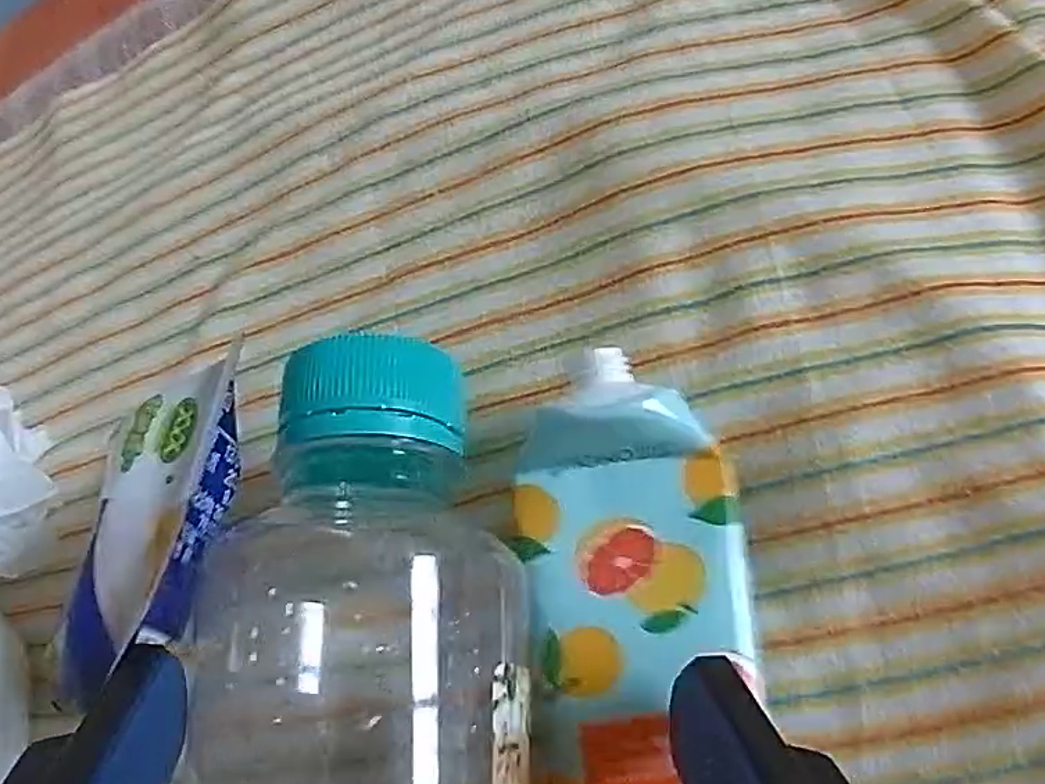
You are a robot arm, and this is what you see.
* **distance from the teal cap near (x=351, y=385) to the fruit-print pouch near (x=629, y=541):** 5.2 centimetres
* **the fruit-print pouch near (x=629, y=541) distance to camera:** 13.6 centimetres
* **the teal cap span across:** 1.7 centimetres
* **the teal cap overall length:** 2.9 centimetres
